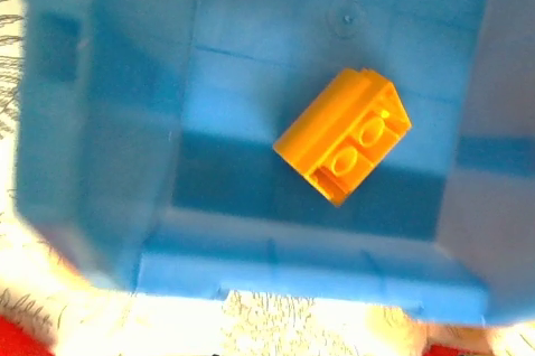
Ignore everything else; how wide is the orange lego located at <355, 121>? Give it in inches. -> 1.9 in
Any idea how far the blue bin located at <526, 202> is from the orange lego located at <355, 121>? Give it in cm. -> 6.7 cm
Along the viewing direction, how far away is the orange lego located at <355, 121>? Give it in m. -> 0.162 m
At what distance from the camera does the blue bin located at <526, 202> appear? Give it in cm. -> 15.1 cm
